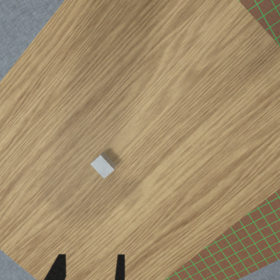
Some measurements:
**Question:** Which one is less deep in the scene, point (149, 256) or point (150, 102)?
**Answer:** point (150, 102)

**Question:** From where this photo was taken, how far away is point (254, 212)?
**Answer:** 399 mm

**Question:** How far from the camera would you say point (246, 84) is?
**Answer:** 355 mm

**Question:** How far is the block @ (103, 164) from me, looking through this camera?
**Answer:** 365 mm

